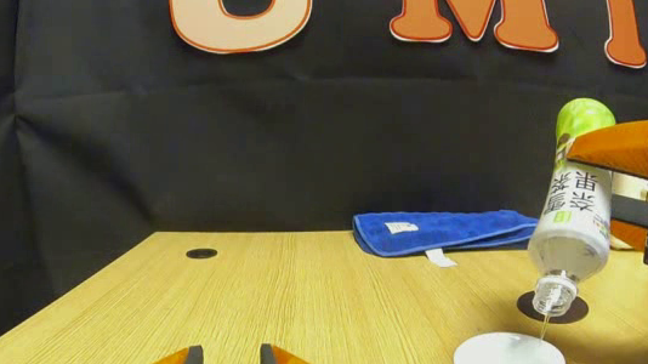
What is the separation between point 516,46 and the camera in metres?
0.650

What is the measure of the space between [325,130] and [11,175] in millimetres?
595

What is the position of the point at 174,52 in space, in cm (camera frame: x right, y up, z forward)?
(-26.9, 28.1, 65.3)

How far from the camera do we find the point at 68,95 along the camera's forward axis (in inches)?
23.60

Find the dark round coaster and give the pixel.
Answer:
(557, 308)

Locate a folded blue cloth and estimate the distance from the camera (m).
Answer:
(439, 229), 0.676 m

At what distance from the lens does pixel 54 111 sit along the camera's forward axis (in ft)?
1.926

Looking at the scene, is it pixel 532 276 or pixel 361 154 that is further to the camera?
pixel 361 154

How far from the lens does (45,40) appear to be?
1.811 ft

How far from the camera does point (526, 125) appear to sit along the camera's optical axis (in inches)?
27.19

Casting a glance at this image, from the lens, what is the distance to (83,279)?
0.665 meters

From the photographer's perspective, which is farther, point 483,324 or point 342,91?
point 342,91

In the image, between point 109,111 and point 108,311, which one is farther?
point 109,111

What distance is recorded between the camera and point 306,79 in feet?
2.253

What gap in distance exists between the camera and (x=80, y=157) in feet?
2.068

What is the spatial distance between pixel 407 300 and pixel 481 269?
0.167 m

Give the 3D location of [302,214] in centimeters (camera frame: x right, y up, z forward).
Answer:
(-4.0, -7.1, 75.8)

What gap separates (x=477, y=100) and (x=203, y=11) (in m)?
0.546

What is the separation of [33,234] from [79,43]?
44.2cm

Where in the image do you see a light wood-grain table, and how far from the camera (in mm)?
(299, 290), 505 mm
